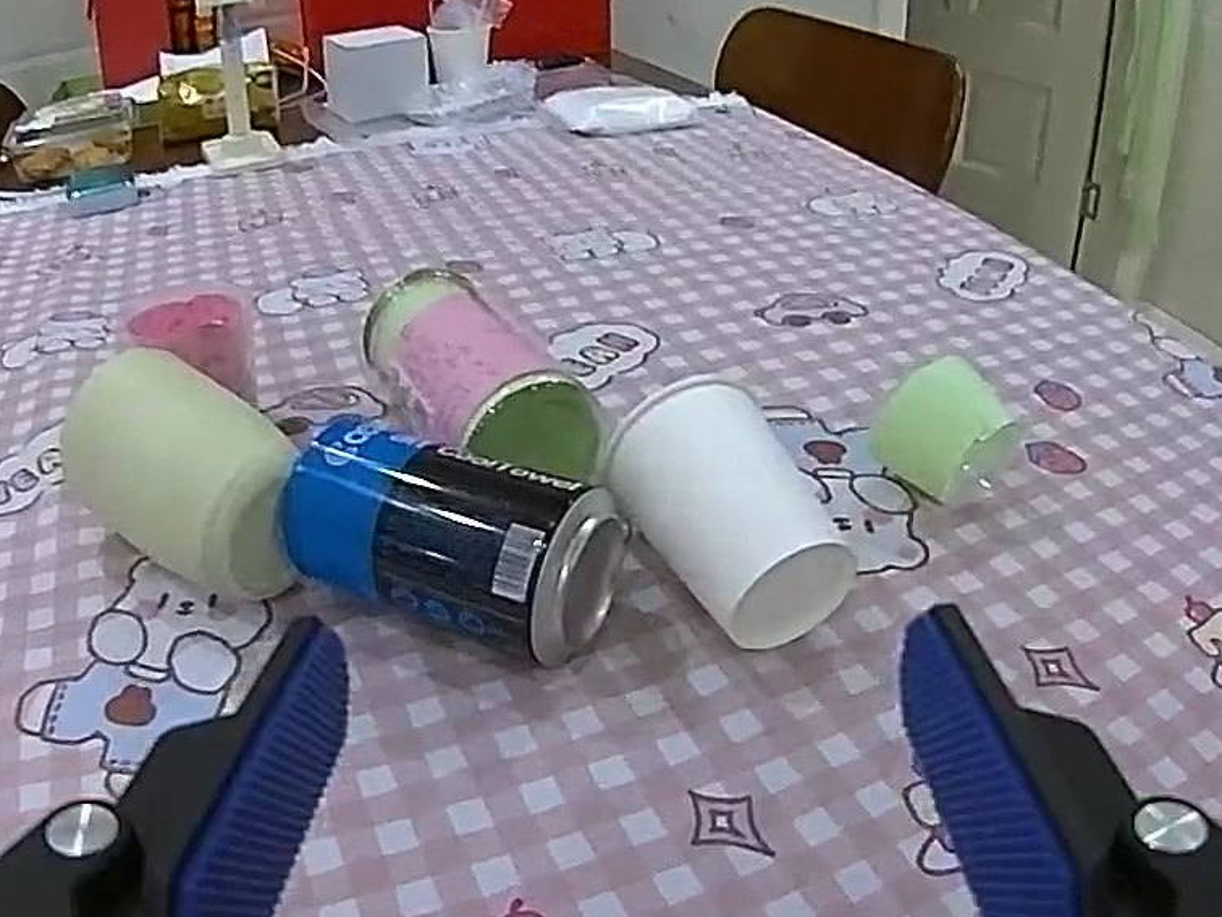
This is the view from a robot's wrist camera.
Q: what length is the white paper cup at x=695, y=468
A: 10.5 cm
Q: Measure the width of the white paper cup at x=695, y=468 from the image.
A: 5.7 cm
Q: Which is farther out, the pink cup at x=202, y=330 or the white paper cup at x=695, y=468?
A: the pink cup
